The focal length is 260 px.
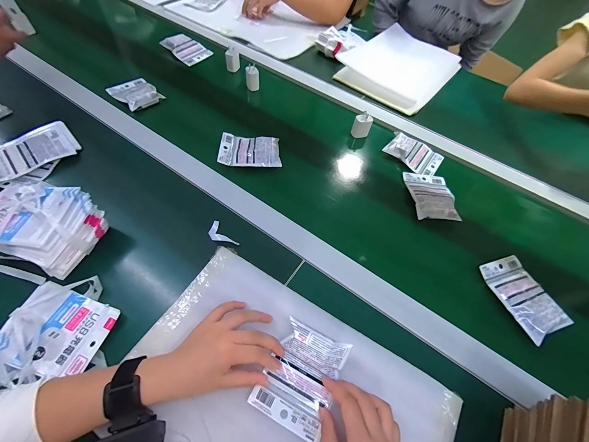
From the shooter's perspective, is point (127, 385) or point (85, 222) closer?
point (127, 385)

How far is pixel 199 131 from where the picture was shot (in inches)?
39.45

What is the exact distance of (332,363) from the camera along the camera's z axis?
344 mm

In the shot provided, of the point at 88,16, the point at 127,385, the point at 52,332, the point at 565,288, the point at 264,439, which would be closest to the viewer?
the point at 127,385

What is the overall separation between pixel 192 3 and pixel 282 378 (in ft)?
3.960

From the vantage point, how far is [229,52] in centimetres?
73.7

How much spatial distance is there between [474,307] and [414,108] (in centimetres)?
50.5

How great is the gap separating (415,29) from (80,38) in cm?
135.8

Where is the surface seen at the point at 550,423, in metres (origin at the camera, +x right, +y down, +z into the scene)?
(0.279, 0.221, 0.286)

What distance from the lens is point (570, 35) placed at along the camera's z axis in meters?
0.667

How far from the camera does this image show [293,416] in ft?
1.079

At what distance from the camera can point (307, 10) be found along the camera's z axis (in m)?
0.908

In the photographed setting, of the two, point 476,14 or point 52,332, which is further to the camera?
point 476,14

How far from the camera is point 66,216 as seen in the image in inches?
15.05

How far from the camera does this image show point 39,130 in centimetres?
54.5

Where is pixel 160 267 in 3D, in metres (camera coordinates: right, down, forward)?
(-0.223, 0.077, 0.438)

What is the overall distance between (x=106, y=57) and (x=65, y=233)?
1.323 metres

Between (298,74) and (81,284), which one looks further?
(298,74)

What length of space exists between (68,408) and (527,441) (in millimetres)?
510

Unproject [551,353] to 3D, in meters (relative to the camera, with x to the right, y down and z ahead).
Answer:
(0.749, 0.384, 0.764)

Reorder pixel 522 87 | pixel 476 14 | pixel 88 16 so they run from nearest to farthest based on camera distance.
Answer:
pixel 522 87 → pixel 476 14 → pixel 88 16

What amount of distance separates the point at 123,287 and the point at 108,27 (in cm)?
131.0

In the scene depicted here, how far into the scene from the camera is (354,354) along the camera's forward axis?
14.89 inches
